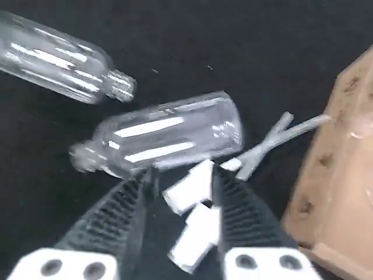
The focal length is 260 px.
Q: Is the thin dip tube at (274,140) more distant from the camera than 8cm?
A: yes
Q: depth of the spot at (288,141)
Give it in cm.
A: 20.3cm
Q: So is the spot at (212,32) further from the camera than 10cm, would you say?
A: yes
Q: Could you tell me how far apart the spot at (9,99) and the thin dip tube at (274,140) really are, in cm?
A: 21.1cm
Q: What is the depth value of the spot at (255,251), in cm?
A: 7.9cm
Q: Which is closer to the camera if you compare the spot at (170,125) and the spot at (9,99)?
A: the spot at (170,125)
Q: How far does the camera sit from the spot at (266,33), in cm?
A: 22.5cm
